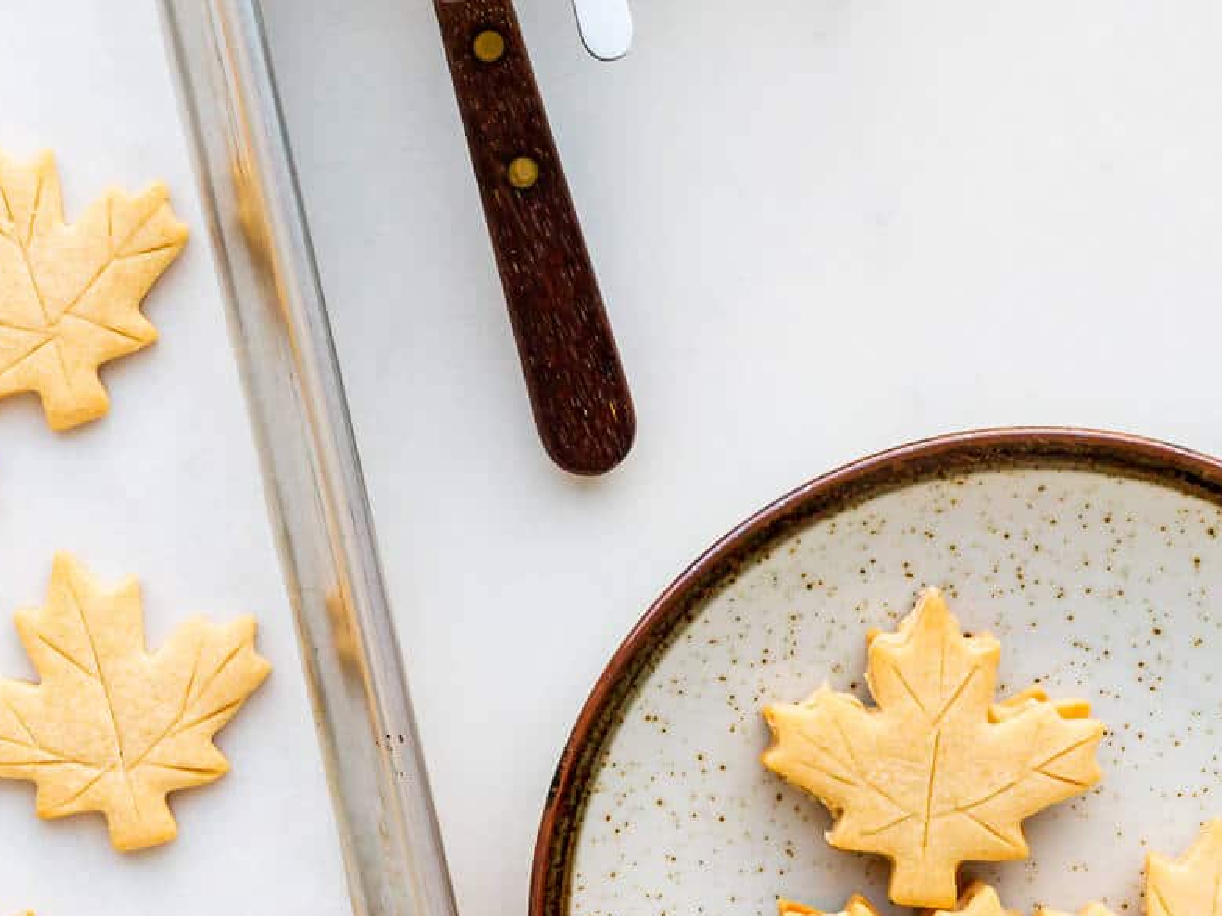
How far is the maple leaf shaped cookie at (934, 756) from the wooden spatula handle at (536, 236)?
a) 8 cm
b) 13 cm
b
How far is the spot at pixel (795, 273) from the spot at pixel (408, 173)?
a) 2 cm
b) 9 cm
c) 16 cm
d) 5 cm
b
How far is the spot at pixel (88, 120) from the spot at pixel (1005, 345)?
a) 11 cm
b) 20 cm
b
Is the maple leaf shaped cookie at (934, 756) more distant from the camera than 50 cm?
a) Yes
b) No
a
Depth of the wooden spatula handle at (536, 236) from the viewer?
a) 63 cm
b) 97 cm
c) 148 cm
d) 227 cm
a
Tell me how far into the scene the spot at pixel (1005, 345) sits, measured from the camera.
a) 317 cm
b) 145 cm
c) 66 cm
c
